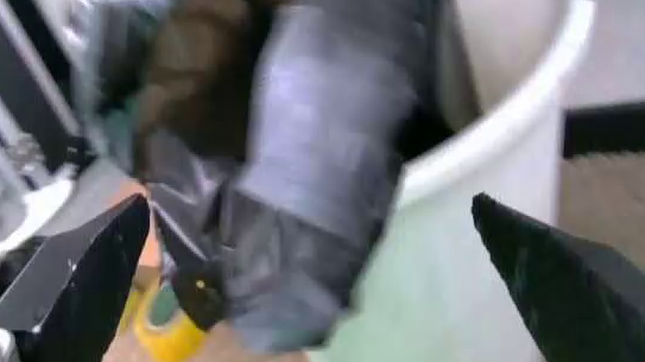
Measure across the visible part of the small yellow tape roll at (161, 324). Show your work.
Actual span ≈ 10.8 cm
Edges: (142, 298), (187, 358)
Span in the image = √((187 − 142)² + (358 − 298)²) = 75 px
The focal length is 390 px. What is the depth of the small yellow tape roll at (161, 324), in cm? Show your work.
Distance = focal length × actual span ÷ span in the image = 390 × 10.8 ÷ 75 = 56.2 cm
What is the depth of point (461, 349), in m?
0.24
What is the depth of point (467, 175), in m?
0.18
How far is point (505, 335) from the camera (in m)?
0.25
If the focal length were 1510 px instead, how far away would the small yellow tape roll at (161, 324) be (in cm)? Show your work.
Distance = focal length × actual span ÷ span in the image = 1510 × 10.8 ÷ 75 = 217.4 cm
